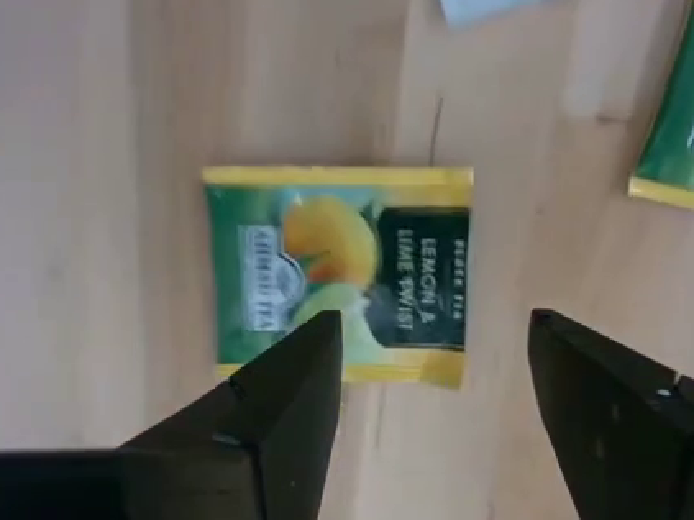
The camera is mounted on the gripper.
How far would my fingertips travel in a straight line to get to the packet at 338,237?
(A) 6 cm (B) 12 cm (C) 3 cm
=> A
